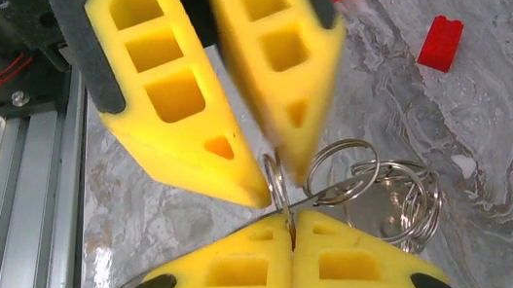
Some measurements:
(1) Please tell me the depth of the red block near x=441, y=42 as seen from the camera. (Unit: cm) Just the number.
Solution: 38.2
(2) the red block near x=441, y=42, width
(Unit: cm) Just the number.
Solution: 3.1
